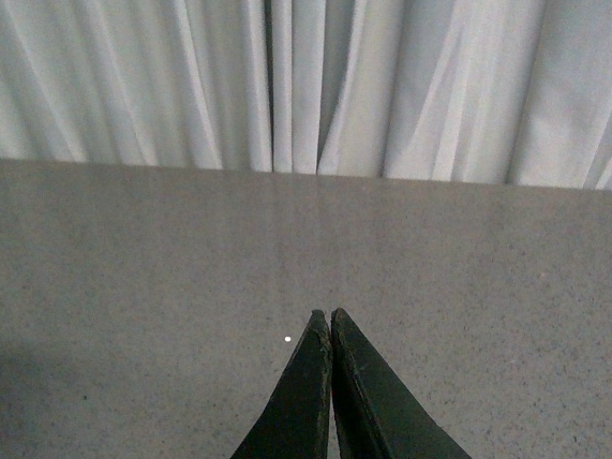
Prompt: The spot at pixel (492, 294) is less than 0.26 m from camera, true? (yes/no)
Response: no

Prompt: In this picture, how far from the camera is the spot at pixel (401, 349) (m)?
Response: approximately 0.395 m

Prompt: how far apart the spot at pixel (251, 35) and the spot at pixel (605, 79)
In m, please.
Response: approximately 0.449 m

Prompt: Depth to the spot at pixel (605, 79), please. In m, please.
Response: approximately 0.527 m

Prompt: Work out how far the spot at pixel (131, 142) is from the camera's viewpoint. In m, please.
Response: approximately 0.720 m

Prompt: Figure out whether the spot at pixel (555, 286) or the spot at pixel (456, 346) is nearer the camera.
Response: the spot at pixel (456, 346)

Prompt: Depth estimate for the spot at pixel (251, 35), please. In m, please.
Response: approximately 0.566 m

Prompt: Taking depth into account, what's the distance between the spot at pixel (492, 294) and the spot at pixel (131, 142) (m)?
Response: approximately 0.604 m

